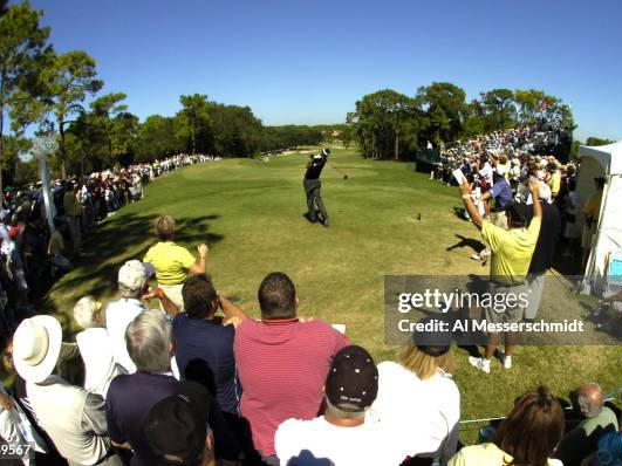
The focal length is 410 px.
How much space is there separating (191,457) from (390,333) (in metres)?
5.08

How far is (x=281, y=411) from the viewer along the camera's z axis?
2915 mm

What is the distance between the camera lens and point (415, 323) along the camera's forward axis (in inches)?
267

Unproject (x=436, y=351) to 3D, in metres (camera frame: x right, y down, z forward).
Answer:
(0.90, 0.85, 2.95)

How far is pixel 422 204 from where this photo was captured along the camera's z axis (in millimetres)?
15181

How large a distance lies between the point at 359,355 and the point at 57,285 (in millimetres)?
9502

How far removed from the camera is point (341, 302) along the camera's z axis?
7650mm

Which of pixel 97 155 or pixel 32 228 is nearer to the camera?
pixel 32 228

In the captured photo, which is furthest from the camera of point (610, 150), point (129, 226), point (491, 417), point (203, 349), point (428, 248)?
point (129, 226)

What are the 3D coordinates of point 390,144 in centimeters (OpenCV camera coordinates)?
(1008, -1118, 5211)

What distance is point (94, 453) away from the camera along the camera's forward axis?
3177 mm

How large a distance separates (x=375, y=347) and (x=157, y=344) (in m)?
4.14

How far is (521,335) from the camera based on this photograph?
6.41 m

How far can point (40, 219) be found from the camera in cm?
1090

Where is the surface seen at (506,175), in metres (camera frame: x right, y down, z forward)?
(6.29, -1.86, 13.16)

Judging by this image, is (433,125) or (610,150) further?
(433,125)

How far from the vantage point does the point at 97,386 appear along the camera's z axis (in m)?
3.50

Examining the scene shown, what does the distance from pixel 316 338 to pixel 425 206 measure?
12681 mm

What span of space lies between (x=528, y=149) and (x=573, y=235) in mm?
16502

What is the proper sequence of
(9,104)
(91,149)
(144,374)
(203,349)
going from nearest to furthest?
(144,374)
(203,349)
(9,104)
(91,149)

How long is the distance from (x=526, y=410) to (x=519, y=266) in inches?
121

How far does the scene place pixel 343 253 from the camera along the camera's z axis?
33.1ft
